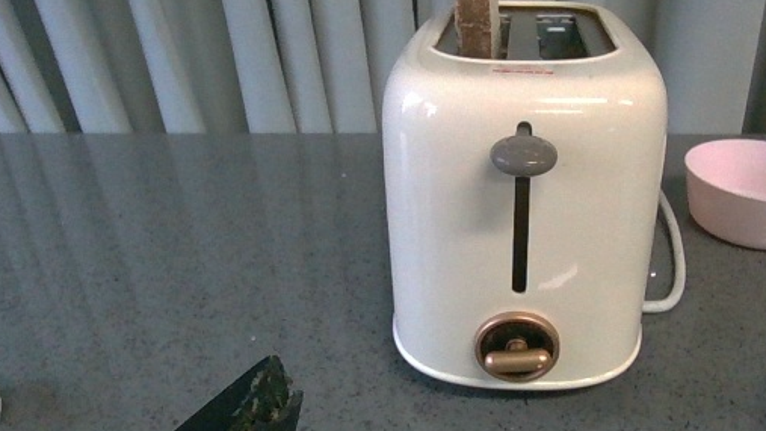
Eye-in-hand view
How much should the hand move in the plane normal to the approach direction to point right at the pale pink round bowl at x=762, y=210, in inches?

Right 7.3 in, down 4.6 in.

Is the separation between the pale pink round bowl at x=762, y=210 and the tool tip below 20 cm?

Nope.

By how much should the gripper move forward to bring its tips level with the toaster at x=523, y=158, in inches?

Roughly 4.5 in.

